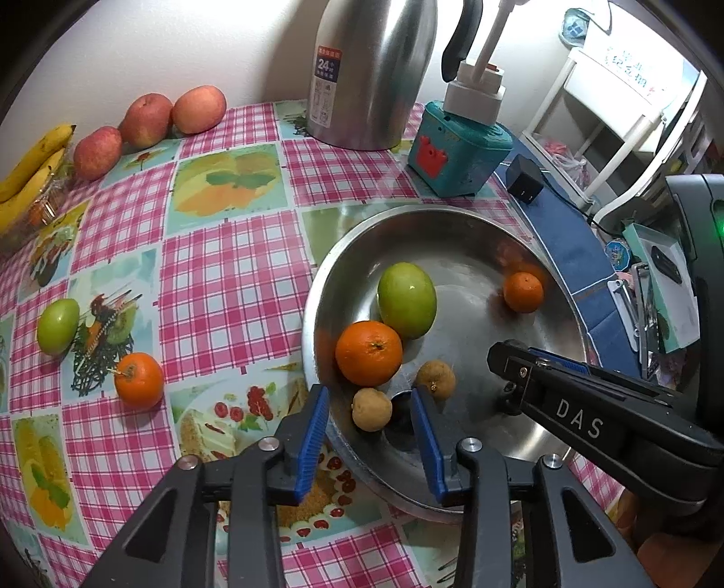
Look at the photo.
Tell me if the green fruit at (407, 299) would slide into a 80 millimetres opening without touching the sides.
yes
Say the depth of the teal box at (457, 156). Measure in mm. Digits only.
215
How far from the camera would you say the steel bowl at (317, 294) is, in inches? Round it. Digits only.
6
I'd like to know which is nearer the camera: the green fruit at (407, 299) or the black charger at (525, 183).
green fruit
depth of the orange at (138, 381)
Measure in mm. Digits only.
119
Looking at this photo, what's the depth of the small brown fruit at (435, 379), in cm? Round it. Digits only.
16
